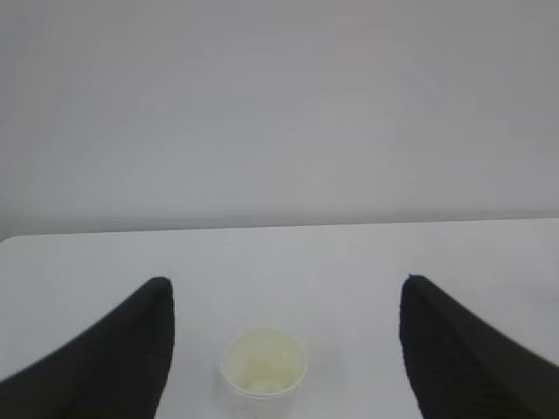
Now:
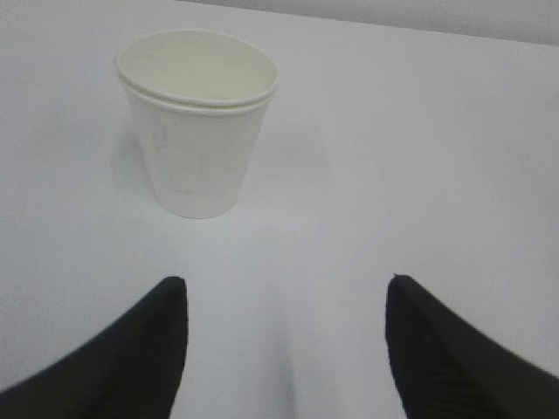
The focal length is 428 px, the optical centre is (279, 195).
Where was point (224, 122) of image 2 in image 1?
[278, 399]
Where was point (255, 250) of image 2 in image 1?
out of view
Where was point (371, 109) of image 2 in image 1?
[378, 316]
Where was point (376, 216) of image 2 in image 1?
out of view
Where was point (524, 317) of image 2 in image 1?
out of view
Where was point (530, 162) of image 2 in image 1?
hidden
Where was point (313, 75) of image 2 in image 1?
[335, 286]
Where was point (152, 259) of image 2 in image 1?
out of view
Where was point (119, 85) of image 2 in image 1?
[208, 320]
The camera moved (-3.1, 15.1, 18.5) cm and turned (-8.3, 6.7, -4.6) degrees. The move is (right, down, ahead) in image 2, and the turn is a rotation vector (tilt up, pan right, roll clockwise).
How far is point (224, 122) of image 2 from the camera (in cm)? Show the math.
Match in image 1: (278, 399)
Lens distortion: small
With the camera's turn undone = (278, 399) rotated by (8.3, -6.7, 4.6) degrees = (216, 326)
Disparity in y = 326 - 122 = 204 px
Pixels from centre = 326 - 195 = 131 px
Depth = (focal length * move down - pixels from centre * move ahead) / disparity = (428 * 15.1 - 131 * 18.5) / 204 = (6462.8 - 2423.5) / 204 = 4039.3 / 204 = 19.8 cm
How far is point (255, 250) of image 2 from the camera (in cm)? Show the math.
Match in image 1: out of view, so can't triangulate
Depth ~ 24.7 cm
